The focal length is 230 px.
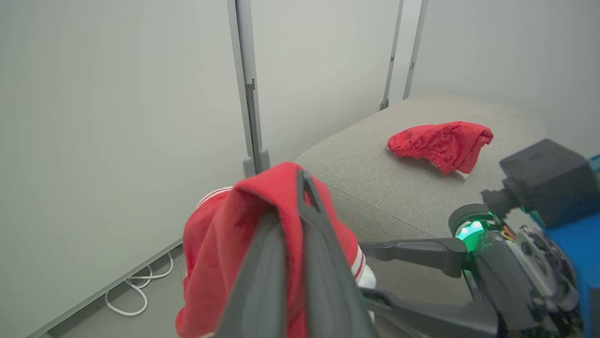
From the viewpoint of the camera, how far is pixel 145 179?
1.905 feet

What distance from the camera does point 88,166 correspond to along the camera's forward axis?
48.0 cm

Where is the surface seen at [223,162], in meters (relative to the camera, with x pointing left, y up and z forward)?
(0.253, 0.000, 0.757)

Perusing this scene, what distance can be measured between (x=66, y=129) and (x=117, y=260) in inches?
14.21

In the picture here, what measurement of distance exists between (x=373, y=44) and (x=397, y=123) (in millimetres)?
696

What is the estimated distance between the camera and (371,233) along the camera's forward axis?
44.6cm

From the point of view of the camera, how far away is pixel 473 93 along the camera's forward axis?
1.150 metres

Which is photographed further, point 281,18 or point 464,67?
point 464,67

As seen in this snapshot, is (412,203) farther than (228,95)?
No

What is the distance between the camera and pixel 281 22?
0.746 metres

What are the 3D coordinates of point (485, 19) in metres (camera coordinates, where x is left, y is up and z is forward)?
(-0.853, 0.655, 1.007)

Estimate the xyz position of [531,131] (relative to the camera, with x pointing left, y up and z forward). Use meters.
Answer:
(-0.747, 0.098, 0.708)

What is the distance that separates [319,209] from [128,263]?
75.9cm

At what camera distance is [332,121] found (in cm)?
118.4

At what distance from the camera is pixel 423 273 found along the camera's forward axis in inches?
15.22

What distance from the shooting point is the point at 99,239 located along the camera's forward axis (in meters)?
0.538

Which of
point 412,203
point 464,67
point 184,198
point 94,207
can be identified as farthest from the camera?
point 464,67

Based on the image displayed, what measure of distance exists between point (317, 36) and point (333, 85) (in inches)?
9.81

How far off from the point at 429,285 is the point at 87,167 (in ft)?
2.353

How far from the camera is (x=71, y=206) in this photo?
47.5cm

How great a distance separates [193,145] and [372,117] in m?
0.621

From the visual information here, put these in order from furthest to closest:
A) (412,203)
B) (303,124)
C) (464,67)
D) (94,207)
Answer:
1. (464,67)
2. (303,124)
3. (94,207)
4. (412,203)

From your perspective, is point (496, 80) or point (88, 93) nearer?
point (88, 93)
